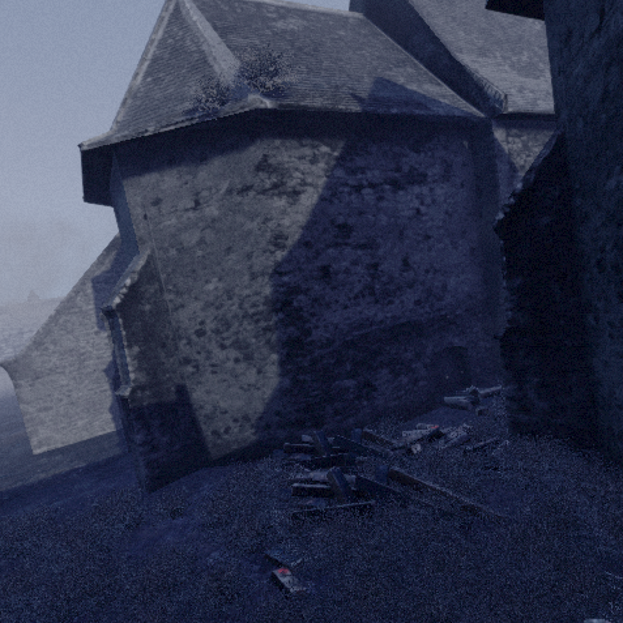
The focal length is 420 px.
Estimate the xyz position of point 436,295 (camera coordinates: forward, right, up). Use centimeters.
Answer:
(1077, 318, 35)

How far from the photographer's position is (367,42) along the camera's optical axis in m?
12.6

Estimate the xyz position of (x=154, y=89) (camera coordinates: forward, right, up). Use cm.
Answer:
(965, -343, 478)

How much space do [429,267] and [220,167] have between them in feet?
17.9

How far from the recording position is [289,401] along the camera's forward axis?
8960mm

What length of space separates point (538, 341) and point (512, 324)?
1.58ft

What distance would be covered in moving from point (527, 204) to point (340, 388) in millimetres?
4976

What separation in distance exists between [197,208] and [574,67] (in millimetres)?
6712

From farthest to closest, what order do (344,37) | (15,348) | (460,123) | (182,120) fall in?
(15,348), (344,37), (460,123), (182,120)

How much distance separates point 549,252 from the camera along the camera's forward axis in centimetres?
651

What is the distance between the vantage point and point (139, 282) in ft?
29.8

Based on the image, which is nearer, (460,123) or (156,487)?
(156,487)

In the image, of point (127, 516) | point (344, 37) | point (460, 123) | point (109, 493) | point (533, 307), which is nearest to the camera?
point (533, 307)

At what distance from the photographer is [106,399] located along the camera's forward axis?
15.0m

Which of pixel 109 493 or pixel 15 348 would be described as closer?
pixel 109 493

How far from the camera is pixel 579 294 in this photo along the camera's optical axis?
6302 millimetres

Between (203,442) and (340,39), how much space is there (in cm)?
1114

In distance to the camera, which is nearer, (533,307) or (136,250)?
(533,307)

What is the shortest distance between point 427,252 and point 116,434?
12.0m

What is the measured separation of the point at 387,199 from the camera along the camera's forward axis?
10101 mm

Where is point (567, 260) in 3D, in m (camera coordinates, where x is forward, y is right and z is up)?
(6.36, 3.80, 0.72)

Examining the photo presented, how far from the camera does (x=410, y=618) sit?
3679mm

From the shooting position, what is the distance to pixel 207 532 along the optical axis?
6400 millimetres
